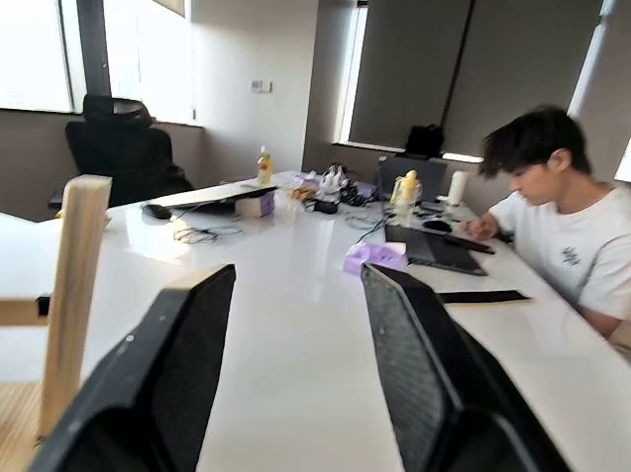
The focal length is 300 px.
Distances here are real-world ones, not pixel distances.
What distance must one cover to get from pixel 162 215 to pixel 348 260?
463mm

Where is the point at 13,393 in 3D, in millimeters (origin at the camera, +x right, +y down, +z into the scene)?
(-270, 141, 251)

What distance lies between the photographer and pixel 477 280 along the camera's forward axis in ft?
2.078

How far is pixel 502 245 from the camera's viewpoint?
87.8 centimetres

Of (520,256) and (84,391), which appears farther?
(520,256)

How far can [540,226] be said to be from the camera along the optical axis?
31.09 inches

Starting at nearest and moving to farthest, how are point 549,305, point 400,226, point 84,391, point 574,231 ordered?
point 84,391, point 549,305, point 574,231, point 400,226

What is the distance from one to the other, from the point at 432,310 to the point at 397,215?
3.320 feet

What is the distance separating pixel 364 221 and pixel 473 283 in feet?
1.271

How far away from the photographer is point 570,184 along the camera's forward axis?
28.08 inches

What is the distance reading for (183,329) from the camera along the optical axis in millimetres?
64

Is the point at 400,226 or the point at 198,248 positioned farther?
the point at 400,226

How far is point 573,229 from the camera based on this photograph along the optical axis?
711 mm

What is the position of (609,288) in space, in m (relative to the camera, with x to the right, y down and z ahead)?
(0.598, 0.107, 0.610)

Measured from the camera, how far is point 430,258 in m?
0.686

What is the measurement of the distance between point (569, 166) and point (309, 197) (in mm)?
722

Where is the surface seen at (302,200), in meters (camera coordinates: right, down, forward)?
(-0.046, -0.124, 1.057)

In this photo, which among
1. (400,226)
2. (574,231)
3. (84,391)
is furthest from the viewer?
(400,226)

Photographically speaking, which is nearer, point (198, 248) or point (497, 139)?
point (198, 248)

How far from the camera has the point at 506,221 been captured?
91.7 centimetres

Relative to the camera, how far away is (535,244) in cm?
79.9

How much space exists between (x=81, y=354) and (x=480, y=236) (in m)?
0.968

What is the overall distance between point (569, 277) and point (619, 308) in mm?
121
